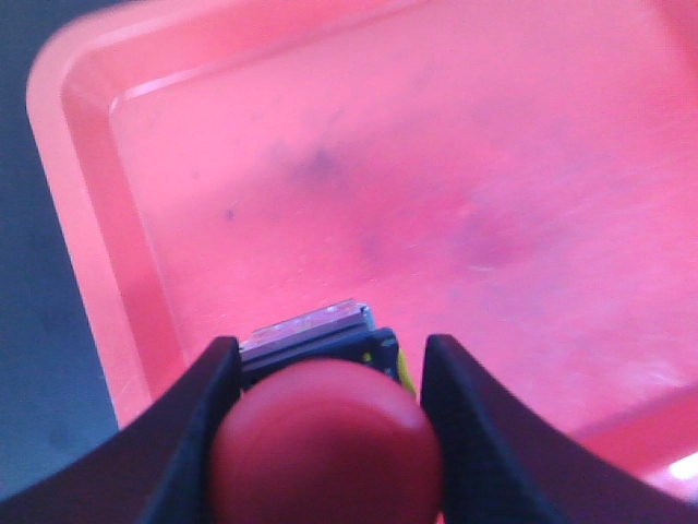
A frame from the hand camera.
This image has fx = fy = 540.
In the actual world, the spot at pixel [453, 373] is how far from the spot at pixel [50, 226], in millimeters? 222 mm
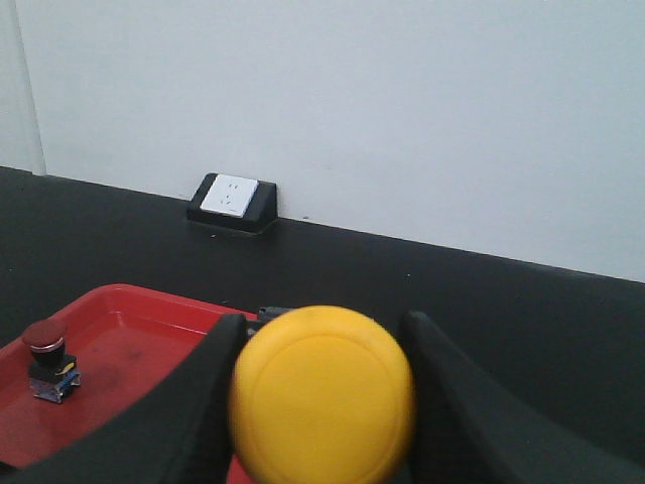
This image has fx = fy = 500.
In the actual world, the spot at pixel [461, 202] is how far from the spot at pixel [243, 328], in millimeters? 781 mm
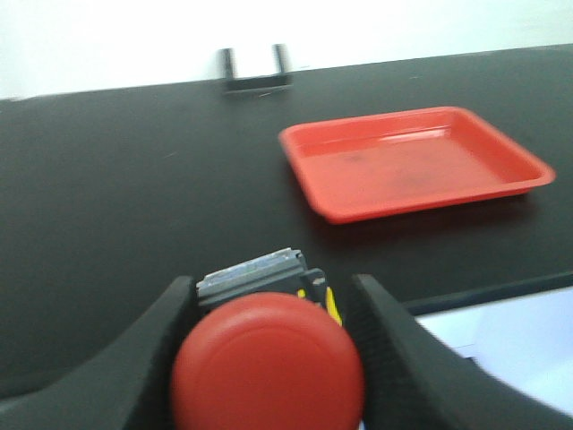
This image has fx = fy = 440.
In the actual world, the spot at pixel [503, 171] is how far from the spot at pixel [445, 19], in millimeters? 583 mm
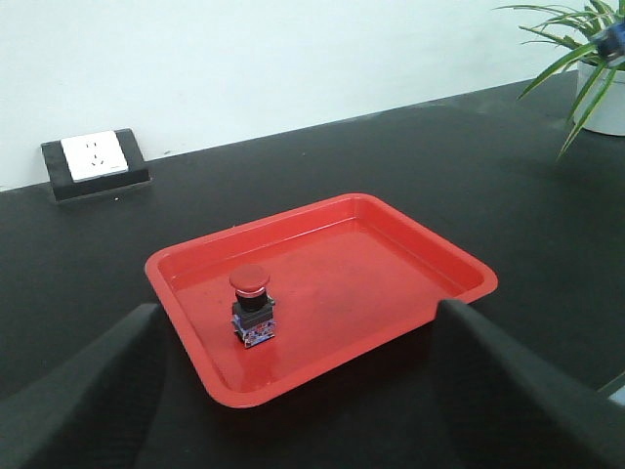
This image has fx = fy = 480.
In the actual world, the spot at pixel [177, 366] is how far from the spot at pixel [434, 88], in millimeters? 986 mm
